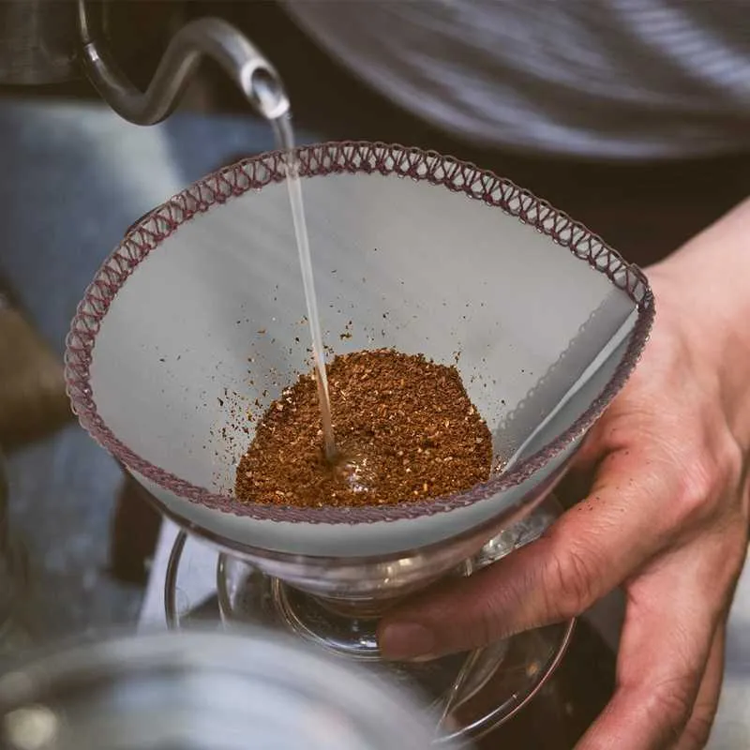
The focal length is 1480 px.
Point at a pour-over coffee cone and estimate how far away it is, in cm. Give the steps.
Location: (371, 289)
Edges: (67, 373), (652, 312)
Apparent size = √((652 - 67)² + (373 - 312)²) = 588 px
True size ≈ 13.0 cm
Depth = focal length · true size / apparent size = 1480 · 13.0 / 588 = 32.7 cm
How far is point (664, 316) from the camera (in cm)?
38.5
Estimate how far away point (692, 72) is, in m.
0.431
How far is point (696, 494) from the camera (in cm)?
35.5
